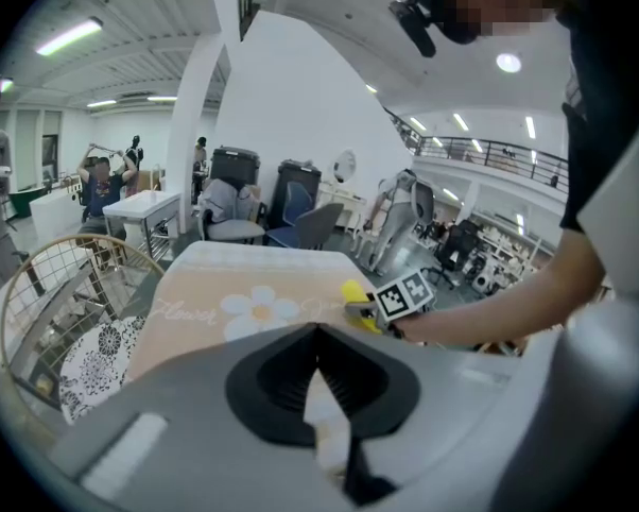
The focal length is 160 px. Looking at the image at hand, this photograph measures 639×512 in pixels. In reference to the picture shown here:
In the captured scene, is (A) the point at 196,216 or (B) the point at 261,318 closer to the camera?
(B) the point at 261,318

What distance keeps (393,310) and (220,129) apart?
286.8 centimetres

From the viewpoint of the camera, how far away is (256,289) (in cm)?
39.7

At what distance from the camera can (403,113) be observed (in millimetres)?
4622

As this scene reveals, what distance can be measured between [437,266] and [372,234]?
2.030 m

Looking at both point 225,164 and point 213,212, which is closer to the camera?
point 213,212

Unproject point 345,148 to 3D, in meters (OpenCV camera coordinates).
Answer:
(0.480, -1.920, 2.477)

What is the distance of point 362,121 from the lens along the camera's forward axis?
7.518 ft

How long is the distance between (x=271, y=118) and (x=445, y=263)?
11.526 ft

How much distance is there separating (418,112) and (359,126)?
16.082 feet

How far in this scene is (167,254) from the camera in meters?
1.249

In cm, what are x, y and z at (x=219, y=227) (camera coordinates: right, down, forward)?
(-75.3, -20.3, 106.1)

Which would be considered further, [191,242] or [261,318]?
[191,242]

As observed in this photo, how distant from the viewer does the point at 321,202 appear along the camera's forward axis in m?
2.508

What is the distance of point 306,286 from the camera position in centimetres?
46.7

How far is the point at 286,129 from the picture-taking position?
6.558ft

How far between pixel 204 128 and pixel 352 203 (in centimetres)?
452.7

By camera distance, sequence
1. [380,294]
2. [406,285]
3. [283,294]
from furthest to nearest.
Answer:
1. [283,294]
2. [380,294]
3. [406,285]

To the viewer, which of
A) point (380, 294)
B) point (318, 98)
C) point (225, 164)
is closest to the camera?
point (380, 294)

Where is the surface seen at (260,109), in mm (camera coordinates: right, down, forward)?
(-862, -2146, 1718)

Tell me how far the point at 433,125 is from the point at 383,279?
7.333 m

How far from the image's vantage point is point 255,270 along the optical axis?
0.459 meters

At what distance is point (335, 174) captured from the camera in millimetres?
2680
